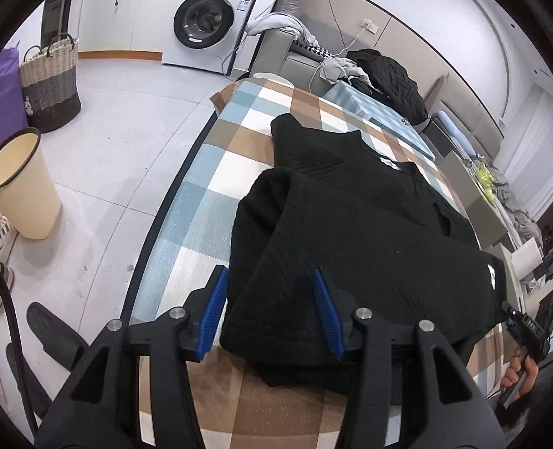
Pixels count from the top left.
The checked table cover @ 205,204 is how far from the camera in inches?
7.8 inches
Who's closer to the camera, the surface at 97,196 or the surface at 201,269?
the surface at 201,269
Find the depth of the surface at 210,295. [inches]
3.6 inches
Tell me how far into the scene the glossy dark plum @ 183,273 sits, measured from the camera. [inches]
I don't see any glossy dark plum in this image.
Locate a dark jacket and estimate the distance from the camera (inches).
390,82, 57.1 inches
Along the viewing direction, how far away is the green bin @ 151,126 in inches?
I can't tell, because I don't see any green bin.
